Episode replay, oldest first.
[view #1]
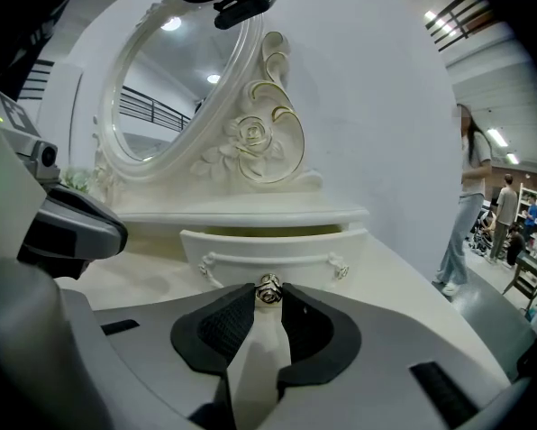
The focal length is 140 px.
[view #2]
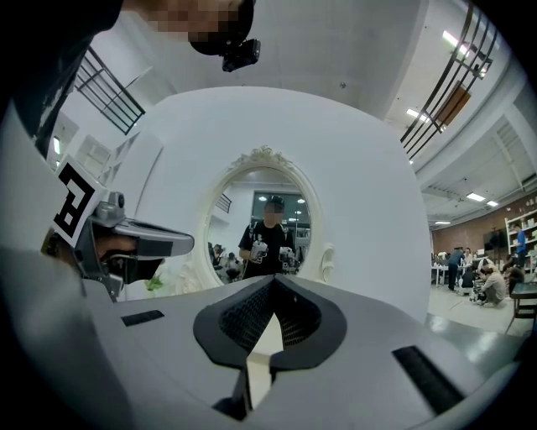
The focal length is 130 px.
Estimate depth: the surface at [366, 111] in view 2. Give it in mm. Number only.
724
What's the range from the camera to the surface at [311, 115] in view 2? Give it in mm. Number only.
647
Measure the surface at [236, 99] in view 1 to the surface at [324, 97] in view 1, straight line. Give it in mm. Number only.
152
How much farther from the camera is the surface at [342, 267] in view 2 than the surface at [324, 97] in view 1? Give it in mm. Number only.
212
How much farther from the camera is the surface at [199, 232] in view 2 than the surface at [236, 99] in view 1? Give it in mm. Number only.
312
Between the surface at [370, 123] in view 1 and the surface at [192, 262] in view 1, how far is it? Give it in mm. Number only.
357
